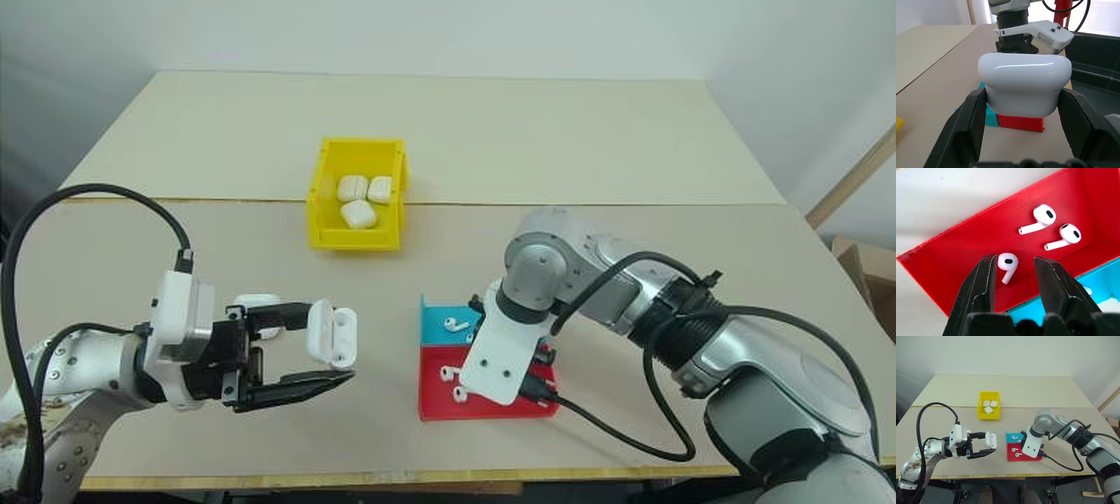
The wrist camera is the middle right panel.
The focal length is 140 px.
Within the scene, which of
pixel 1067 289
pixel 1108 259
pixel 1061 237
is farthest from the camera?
pixel 1061 237

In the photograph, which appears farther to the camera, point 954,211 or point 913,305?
point 913,305

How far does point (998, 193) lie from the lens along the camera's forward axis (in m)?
0.113

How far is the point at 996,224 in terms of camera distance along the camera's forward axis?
118 millimetres

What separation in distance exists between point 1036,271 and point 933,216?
3.76 inches

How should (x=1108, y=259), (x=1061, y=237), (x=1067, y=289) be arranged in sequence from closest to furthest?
(x=1067, y=289), (x=1108, y=259), (x=1061, y=237)

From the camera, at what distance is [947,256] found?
0.394 ft

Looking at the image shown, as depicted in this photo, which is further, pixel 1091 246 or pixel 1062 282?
pixel 1091 246

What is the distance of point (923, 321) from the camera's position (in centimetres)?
14.2

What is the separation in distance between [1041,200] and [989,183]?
0.044 meters

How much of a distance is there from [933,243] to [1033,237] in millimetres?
87

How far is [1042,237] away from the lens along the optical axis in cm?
12.6

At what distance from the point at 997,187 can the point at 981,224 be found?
32 millimetres

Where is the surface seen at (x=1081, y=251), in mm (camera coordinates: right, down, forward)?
(71, 1, 130)

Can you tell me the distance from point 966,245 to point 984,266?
46 millimetres

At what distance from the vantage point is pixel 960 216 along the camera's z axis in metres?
0.114

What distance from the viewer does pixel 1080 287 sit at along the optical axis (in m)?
0.067

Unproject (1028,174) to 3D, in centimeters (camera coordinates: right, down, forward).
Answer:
(1.8, -6.1, 11.1)

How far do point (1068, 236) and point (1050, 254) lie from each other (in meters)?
0.024

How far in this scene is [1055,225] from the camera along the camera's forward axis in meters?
0.123

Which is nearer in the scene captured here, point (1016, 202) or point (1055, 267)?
point (1055, 267)

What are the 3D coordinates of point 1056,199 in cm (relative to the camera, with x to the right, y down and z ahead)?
(4.3, -4.3, 11.7)

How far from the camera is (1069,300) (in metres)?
0.063
